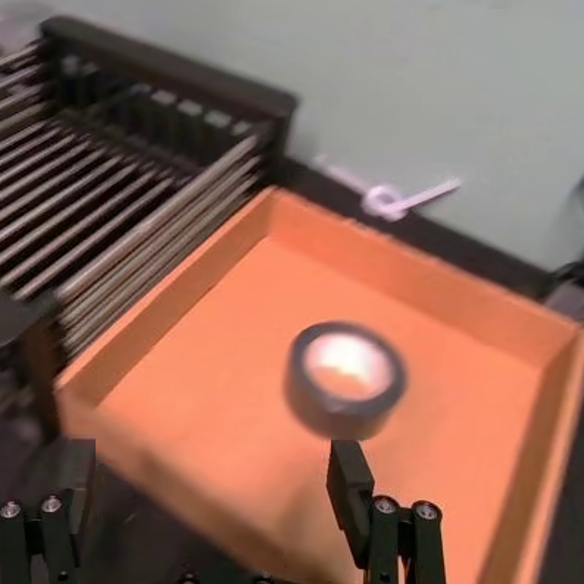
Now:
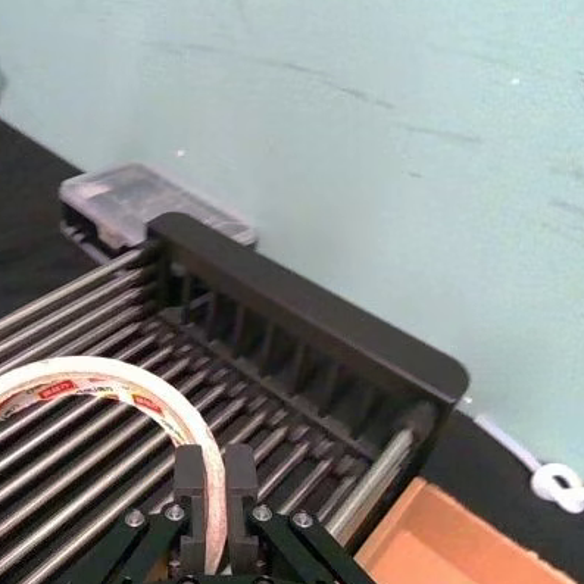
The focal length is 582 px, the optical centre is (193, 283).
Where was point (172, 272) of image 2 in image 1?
[65, 72]
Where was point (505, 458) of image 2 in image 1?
[348, 191]
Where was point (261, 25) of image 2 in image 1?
out of view
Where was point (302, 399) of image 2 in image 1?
[183, 156]
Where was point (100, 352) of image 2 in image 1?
[11, 143]
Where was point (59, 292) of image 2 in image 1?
out of view
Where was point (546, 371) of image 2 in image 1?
[370, 110]
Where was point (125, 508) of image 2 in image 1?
[41, 235]
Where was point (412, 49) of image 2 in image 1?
out of view
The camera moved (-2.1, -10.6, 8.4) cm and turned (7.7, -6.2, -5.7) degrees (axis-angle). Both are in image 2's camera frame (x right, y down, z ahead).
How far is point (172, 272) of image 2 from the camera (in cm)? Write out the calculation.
In image 1: (65, 72)
Lens distortion: small
Without the rotation = (65, 72) rotated by (-7.7, 6.2, 5.7) degrees = (150, 151)
Disparity in y = 151 - 272 = -121 px
Pixels from centre = 151 - 283 = -132 px
Depth = (focal length · move down - pixels from centre · move ahead) / disparity = (582 · (-10.6) - (-132) · 8.4) / (-121) = (-6169.2 - (-1108.8)) / (-121) = -5060.4 / (-121) = 41.8 cm
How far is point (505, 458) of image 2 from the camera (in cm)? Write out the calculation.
In image 1: (348, 191)
Lens distortion: small
Without the rotation = (348, 191) rotated by (-7.7, 6.2, 5.7) degrees = (420, 287)
Disparity in y = 287 - 458 = -171 px
Pixels from centre = 287 - 283 = 4 px
Depth = (focal length · move down - pixels from centre · move ahead) / disparity = (582 · (-10.6) - 4 · 8.4) / (-171) = (-6169.2 - 33.6) / (-171) = -6202.8 / (-171) = 36.3 cm
